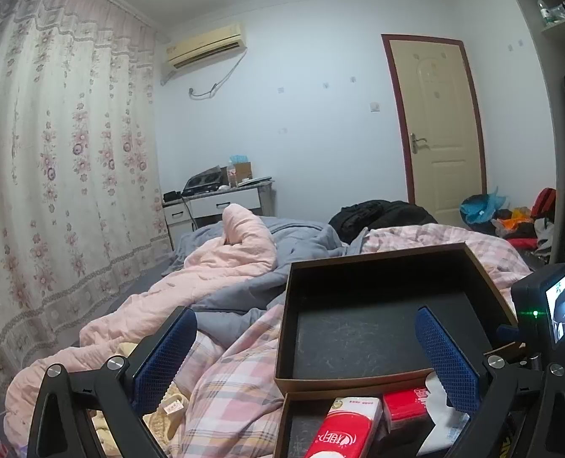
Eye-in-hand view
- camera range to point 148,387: 69 millimeters.
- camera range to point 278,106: 2284 millimeters.
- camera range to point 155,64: 2158 millimeters.
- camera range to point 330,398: 254 millimeters.
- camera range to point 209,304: 511 millimeters.
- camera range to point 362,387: 230 millimeters.
